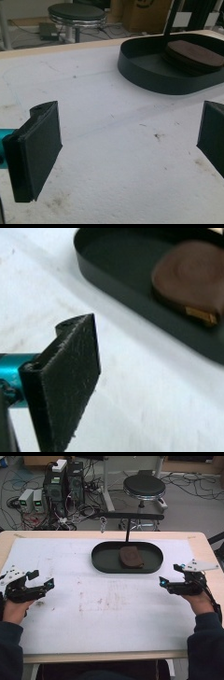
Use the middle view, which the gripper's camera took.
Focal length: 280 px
Which is closer: the pouch located at (200, 276), the spot at pixel (85, 272)?
The pouch located at (200, 276).
Find the depth of the tray located at (115, 263). Measure in cm. Round it. Don't use digits.
Thirty-four centimetres.
Less than 40 centimetres from the camera: is that where the spot at pixel (179, 451) is? Yes or no?
Yes.
